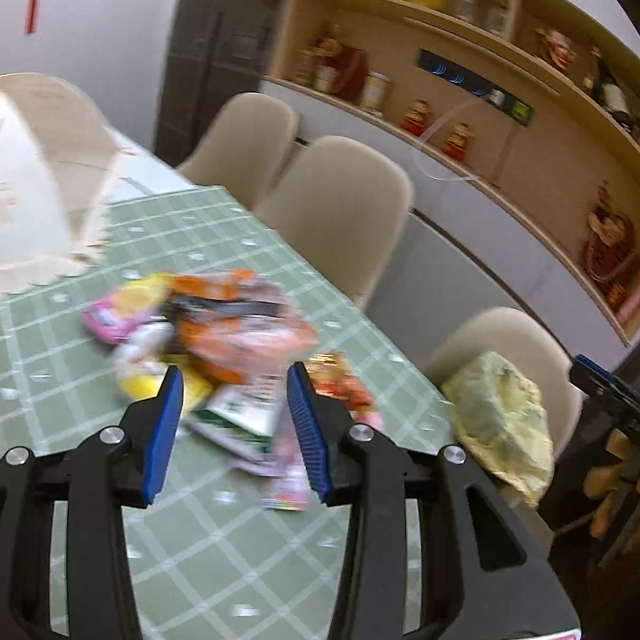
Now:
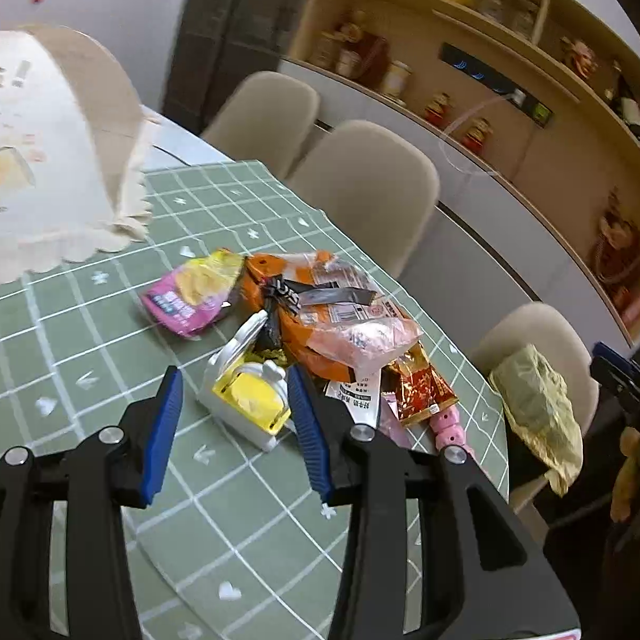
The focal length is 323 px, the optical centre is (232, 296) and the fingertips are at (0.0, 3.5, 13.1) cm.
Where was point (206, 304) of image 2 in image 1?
[138, 318]
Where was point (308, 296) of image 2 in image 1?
[218, 310]
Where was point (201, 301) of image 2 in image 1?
[135, 315]
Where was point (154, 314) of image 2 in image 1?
[92, 326]
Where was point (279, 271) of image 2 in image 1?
[201, 289]
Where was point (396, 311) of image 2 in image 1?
[300, 322]
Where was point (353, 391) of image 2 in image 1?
[253, 394]
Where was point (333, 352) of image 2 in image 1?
[225, 357]
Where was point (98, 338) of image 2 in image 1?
[55, 345]
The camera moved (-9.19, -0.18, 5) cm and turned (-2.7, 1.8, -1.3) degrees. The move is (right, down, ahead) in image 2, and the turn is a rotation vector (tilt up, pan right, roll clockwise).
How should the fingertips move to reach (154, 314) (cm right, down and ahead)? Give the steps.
Same point in image 1: (92, 326)
Lens distortion: too large to triangulate
Depth by eye ≈ 26.4 cm
Right of the camera = (x - centre x) * depth / focal length = (154 - 232) * 26.4 / 323 = -6.4 cm
Down from the camera = (y - centre y) * depth / focal length = (314 - 296) * 26.4 / 323 = 1.5 cm
Offset = (right, down, depth) - fingertips = (-6.4, 1.5, 26.4) - (0.0, 3.5, 13.1) = (-6.4, -2.0, 13.3) cm
Would closing now pinch that exact spot? no
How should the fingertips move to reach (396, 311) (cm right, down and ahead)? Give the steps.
Same point in image 1: (300, 322)
Lens distortion: too large to triangulate
Depth by eye ≈ 26.9 cm
Right of the camera ≈ 15.0 cm
Down from the camera ≈ 1.4 cm
Offset = (right, down, depth) - fingertips = (15.0, 1.4, 26.9) - (0.0, 3.5, 13.1) = (15.0, -2.1, 13.8) cm
Would closing now pinch that exact spot? no
